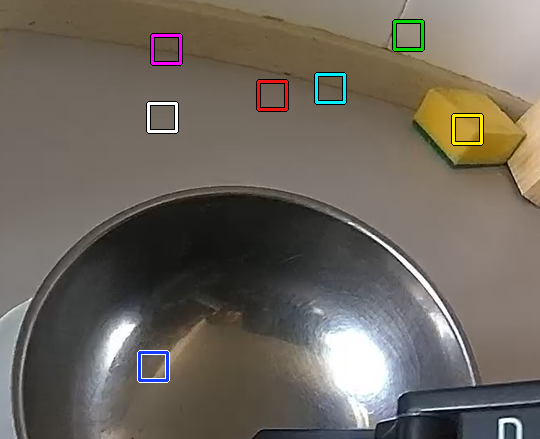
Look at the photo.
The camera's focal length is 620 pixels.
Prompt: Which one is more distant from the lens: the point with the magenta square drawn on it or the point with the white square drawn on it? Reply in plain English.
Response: Of the point with the magenta square drawn on it and the point with the white square drawn on it, the more remote from the camera is the point with the magenta square drawn on it.

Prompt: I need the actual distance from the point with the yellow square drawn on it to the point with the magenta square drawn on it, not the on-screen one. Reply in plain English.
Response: The real-world distance between the point with the yellow square drawn on it and the point with the magenta square drawn on it is approximately 0.229 m.

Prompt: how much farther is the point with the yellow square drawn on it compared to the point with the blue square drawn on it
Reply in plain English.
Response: With the point with the blue square drawn on it set to zero depth, the point with the yellow square drawn on it sits at 0.289 m.

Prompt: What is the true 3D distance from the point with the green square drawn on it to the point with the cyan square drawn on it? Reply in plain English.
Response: The actual distance between the point with the green square drawn on it and the point with the cyan square drawn on it is close to 0.081 m.

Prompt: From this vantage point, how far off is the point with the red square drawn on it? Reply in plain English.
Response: The depth of the point with the red square drawn on it is 0.448 m.

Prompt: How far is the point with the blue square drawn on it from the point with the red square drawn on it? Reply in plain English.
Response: distance from the point with the blue square drawn on it to the point with the red square drawn on it is roughly 0.324 m

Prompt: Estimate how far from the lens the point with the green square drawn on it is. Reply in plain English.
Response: Seen from the camera, the point with the green square drawn on it lies at a depth of 0.481 m.

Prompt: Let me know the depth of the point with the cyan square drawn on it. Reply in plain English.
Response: From where the picture was taken, the point with the cyan square drawn on it is about 0.486 m away.

